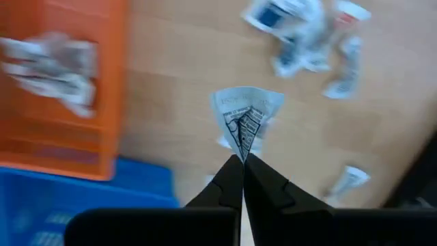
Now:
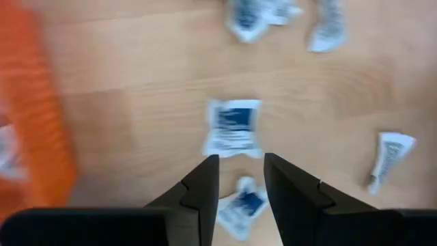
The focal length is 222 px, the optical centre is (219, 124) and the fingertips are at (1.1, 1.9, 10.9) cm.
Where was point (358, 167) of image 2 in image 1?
[323, 183]
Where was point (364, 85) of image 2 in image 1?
[353, 129]
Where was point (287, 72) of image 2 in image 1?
[301, 104]
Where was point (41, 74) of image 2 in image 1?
[120, 52]
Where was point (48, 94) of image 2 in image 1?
[120, 67]
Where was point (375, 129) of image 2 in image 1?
[345, 162]
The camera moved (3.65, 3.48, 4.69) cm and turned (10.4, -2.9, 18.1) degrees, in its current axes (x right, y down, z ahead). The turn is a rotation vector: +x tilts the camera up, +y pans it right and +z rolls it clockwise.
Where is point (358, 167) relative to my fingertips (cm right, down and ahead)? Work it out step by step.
Match in image 1: (323, 183)
Lens distortion: small
Corrected for the turn = (323, 183) rotated by (-10.4, 2.9, -18.1) degrees = (364, 189)
Shift in y = 189 - 167 = 22 px
Pixels from centre = 189 - 124 = 65 px
Depth = (focal length * move down - pixels from centre * move ahead) / shift = (222 * 3.48 - 65 * 4.69) / 22 = (772.56 - 304.85) / 22 = 467.71 / 22 = 21.3 cm
Right of the camera ≈ 13.5 cm
Down from the camera ≈ 4.2 cm
Offset = (right, down, depth) - fingertips = (13.5, 4.2, 21.3) - (1.1, 1.9, 10.9) = (12.4, 2.3, 10.4) cm
Would closing now pinch that exact spot? no
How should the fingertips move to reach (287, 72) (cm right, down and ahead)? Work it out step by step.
Match in image 1: (301, 104)
Lens distortion: small
Corrected for the turn = (301, 104) rotated by (-10.4, 2.9, -18.1) degrees = (309, 117)
Shift in y = 117 - 72 = 45 px
Pixels from centre = 117 - 124 = -7 px
Depth = (focal length * move down - pixels from centre * move ahead) / shift = (222 * 3.48 - (-7) * 4.69) / 45 = (772.56 - (-32.83)) / 45 = 805.39 / 45 = 17.9 cm
Right of the camera = (x - centre x) * depth / focal length = (287 - 219) * 17.9 / 222 = 5.5 cm
Down from the camera = (y - centre y) * depth / focal length = (72 - 124) * 17.9 / 222 = -4.2 cm
Offset = (right, down, depth) - fingertips = (5.5, -4.2, 17.9) - (1.1, 1.9, 10.9) = (4.4, -6.1, 7.0) cm
Would closing now pinch that exact spot? no
